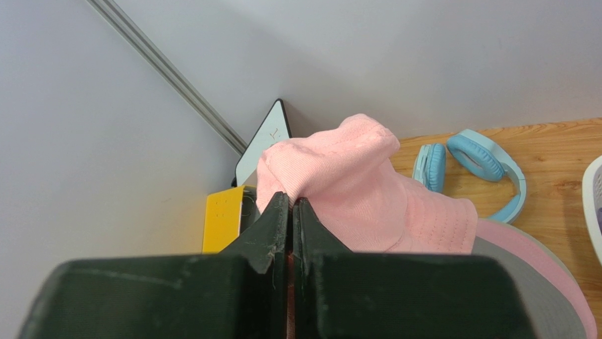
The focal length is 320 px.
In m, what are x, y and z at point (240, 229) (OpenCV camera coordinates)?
(-0.128, 0.127, 0.673)

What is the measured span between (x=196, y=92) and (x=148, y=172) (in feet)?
0.845

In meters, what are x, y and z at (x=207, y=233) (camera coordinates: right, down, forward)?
(-0.254, 0.173, 0.861)

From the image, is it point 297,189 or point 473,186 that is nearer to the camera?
point 297,189

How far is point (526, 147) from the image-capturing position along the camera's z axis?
0.643 meters

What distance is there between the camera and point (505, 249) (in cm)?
38.0

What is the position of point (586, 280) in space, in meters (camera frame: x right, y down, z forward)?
(0.427, 0.165, 0.484)

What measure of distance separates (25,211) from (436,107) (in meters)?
0.833

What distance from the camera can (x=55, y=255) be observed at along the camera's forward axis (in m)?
0.601

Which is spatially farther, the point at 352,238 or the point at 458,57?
the point at 458,57

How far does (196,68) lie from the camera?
80.0 centimetres

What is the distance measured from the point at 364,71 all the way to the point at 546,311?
502 millimetres

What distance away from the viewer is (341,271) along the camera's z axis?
0.110 feet

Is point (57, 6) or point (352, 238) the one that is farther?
point (57, 6)

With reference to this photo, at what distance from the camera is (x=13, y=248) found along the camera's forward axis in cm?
54.9

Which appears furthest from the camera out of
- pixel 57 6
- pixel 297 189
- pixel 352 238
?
pixel 57 6

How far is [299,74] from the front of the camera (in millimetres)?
724

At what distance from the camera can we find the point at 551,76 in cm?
56.7

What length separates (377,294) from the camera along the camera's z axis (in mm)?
32

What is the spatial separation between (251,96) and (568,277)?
0.708m

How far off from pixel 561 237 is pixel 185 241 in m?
0.813

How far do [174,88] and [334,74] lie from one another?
0.440m

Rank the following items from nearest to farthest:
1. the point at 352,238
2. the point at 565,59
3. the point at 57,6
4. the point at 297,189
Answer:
the point at 297,189 → the point at 352,238 → the point at 565,59 → the point at 57,6
